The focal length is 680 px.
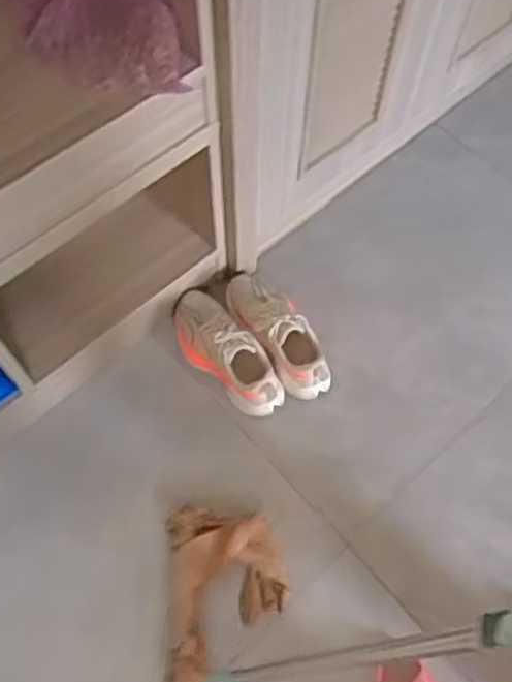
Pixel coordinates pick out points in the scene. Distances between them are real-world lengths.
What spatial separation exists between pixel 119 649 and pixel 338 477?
442 millimetres

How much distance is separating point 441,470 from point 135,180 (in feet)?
2.34

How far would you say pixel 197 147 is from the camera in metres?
0.97

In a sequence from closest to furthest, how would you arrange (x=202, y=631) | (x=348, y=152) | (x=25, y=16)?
(x=25, y=16) < (x=202, y=631) < (x=348, y=152)

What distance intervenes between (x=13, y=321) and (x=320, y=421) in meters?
0.55

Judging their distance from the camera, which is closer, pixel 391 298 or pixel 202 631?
pixel 202 631

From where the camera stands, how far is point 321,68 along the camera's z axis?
1013mm

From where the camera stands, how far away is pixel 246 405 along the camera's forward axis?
1211 millimetres

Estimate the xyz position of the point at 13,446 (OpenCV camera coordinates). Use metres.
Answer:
(-0.393, 0.171, 1.126)

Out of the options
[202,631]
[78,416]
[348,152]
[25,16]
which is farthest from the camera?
[348,152]

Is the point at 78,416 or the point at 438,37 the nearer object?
the point at 78,416

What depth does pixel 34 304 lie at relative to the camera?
3.719ft

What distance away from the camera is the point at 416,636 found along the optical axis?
1081 millimetres

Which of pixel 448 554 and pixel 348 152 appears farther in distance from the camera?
pixel 348 152

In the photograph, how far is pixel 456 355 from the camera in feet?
4.22

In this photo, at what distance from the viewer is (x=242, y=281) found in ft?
4.25

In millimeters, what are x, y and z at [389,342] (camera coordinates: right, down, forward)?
(254, 2, 1281)

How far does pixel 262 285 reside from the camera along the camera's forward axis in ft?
4.22

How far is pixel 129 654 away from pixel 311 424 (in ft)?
1.53

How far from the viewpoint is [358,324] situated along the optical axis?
128.2cm

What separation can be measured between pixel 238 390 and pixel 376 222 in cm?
47.2

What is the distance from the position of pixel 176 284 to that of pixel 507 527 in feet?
2.33

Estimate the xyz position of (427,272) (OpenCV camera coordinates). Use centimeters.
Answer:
(34.3, -13.7, 134.0)
